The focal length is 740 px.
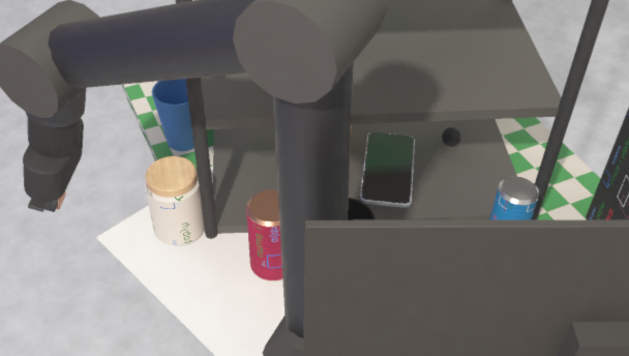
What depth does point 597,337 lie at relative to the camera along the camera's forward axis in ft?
2.148

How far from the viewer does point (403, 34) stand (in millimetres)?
1097

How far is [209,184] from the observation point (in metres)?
1.021

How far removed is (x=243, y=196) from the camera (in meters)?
1.138

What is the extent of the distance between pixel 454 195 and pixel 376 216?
132 millimetres

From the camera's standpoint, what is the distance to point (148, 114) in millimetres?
1303

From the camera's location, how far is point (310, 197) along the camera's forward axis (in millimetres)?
645

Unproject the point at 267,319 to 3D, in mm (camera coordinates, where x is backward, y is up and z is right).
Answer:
(-996, -189, -63)

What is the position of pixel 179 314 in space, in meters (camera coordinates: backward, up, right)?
(-0.999, -0.184, -0.182)

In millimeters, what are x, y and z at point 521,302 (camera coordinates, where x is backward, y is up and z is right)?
(-648, -107, 179)

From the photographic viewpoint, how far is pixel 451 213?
1.119 m

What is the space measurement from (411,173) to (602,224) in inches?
23.31

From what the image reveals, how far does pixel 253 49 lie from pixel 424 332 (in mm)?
306

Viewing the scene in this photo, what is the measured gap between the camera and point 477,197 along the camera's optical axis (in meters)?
1.145

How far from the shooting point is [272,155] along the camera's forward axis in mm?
1205
